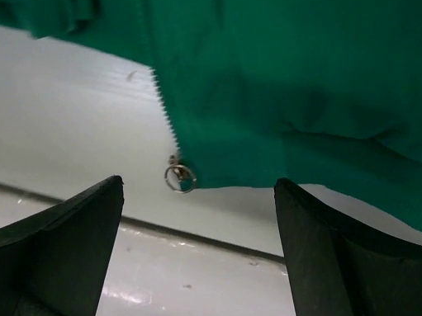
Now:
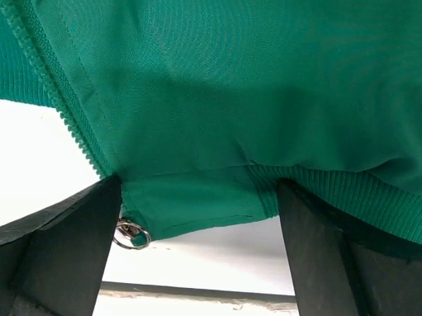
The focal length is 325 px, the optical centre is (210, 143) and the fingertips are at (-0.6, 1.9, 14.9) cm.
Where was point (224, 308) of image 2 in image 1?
[242, 263]
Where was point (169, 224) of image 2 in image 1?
[214, 174]
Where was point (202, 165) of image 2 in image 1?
[249, 131]
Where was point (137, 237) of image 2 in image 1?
[185, 182]
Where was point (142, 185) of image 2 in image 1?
[200, 140]
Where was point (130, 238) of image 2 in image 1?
[180, 181]
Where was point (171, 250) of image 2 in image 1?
[206, 201]
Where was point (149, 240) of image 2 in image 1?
[193, 187]
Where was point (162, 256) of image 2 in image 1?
[199, 205]
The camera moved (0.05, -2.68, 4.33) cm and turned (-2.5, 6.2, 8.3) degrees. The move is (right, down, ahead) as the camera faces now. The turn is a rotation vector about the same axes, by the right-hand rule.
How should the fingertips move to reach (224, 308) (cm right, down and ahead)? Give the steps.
In image 1: (242, 263)
Lens distortion: small
Corrected for the turn = (242, 263) rotated by (2.5, -6.2, -8.3) degrees = (222, 243)
Parallax in y = 243 - 308 = -65 px
Pixels from centre = 243 - 143 = 100 px
Depth = (focal length × move down - pixels from centre × move ahead) / parallax = (325 × (-2.68) - 100 × 4.33) / (-65) = (-871 - 433) / (-65) = -1304 / (-65) = 20.1 cm
Right of the camera = (x - centre x) × depth / focal length = (224 - 210) × 20.1 / 325 = 0.9 cm
Down from the camera = (y - centre y) × depth / focal length = (308 - 143) × 20.1 / 325 = 10.2 cm
From the fingertips = (right, down, depth) - fingertips = (0.9, 10.2, 20.1) - (-0.6, 1.9, 14.9) = (1.5, 8.3, 5.2) cm
Between the fingers? no
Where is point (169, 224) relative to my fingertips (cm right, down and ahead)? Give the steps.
In image 1: (214, 174)
Lens distortion: small
Corrected for the turn = (214, 174) rotated by (2.5, -6.2, -8.3) degrees = (182, 162)
Parallax in y = 162 - 224 = -62 px
Pixels from centre = 162 - 143 = 19 px
Depth = (focal length × move down - pixels from centre × move ahead) / parallax = (325 × (-2.68) - 19 × 4.33) / (-62) = (-871 - 82.27) / (-62) = -953.27 / (-62) = 15.4 cm
Right of the camera = (x - centre x) × depth / focal length = (169 - 210) × 15.4 / 325 = -1.9 cm
Down from the camera = (y - centre y) × depth / focal length = (224 - 143) × 15.4 / 325 = 3.8 cm
From the fingertips = (right, down, depth) - fingertips = (-1.9, 3.8, 15.4) - (-0.6, 1.9, 14.9) = (-1.3, 1.9, 0.5) cm
Between the fingers? maybe
